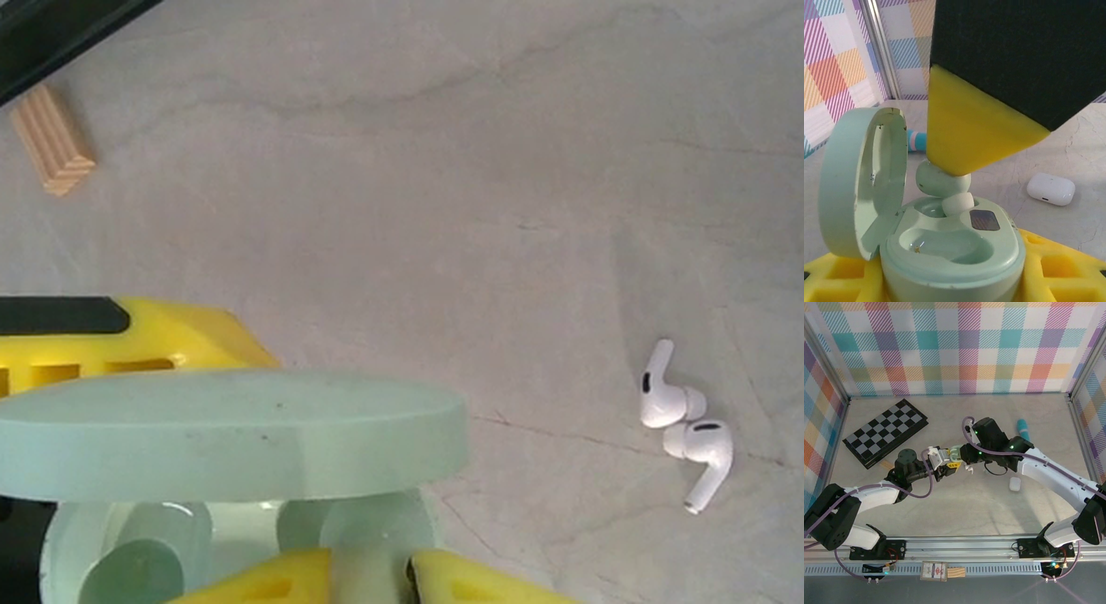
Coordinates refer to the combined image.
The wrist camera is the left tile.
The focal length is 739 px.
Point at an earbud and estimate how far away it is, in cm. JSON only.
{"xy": [668, 404], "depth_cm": 25.9}
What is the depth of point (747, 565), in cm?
25.1
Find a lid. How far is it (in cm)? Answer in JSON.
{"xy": [220, 430], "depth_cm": 7.2}
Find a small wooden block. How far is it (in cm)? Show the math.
Location: (55, 143)
Edges: (29, 151), (80, 126)
Span in pixels = sqrt((80 - 29)**2 + (151 - 126)**2) = 57 px
True span ~ 3.2 cm
Distance from the camera = focal length * true span / span in pixels = 739 * 3.2 / 57 = 41.5 cm
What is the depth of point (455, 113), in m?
0.328
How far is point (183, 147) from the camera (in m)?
0.383
